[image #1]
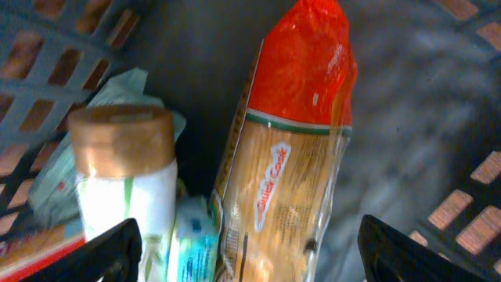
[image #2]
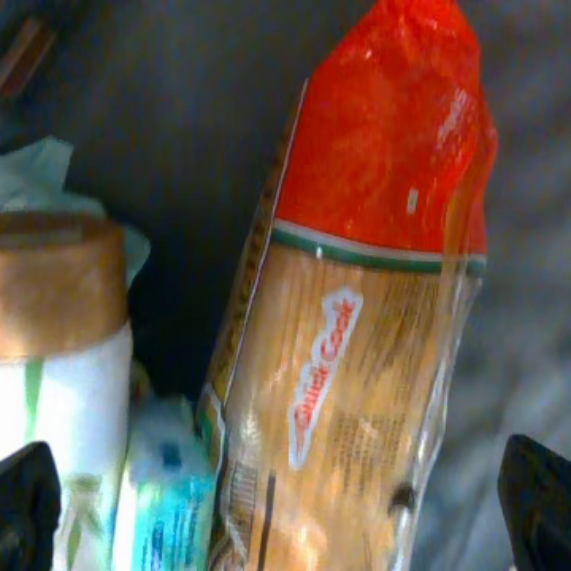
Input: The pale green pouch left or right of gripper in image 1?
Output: left
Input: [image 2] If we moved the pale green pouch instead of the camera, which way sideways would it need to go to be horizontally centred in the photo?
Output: right
